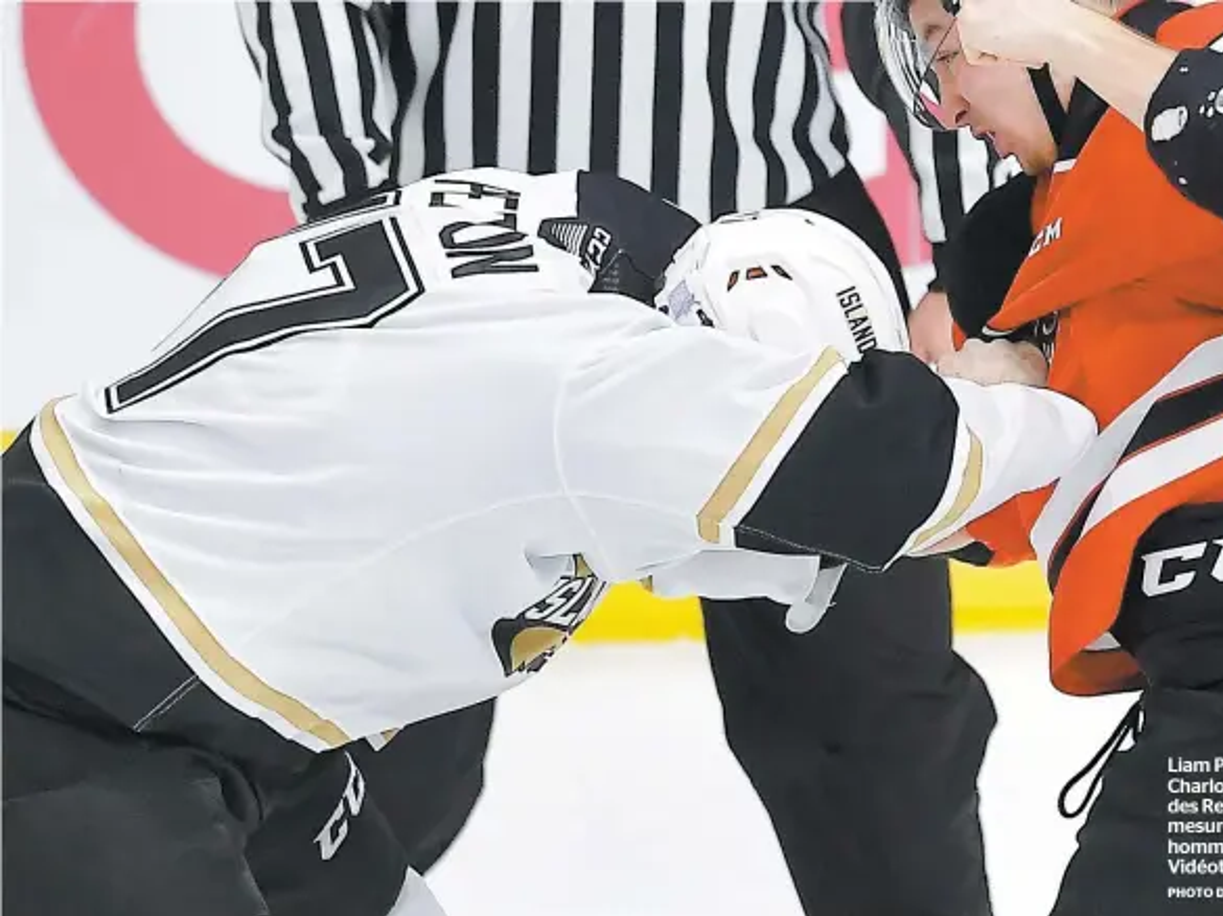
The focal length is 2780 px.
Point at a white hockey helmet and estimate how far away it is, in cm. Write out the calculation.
Location: (787, 283)
Endpoints: (674, 262), (900, 306)
Apparent span = √((900 - 674)² + (306 - 262)²) = 230 px
Physical span ≈ 25.2 cm
Distance = focal length × physical span / apparent span = 2780 × 25.2 / 230 = 304.6 cm
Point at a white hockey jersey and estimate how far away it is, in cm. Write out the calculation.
Location: (490, 463)
Endpoints: (55, 488), (1083, 429)
Apparent span = √((1083 - 55)² + (488 - 429)²) = 1030 px
Physical span ≈ 110.3 cm
Distance = focal length × physical span / apparent span = 2780 × 110.3 / 1030 = 297.7 cm
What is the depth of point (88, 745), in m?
3.022
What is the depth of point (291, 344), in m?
2.959
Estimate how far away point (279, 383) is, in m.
2.952
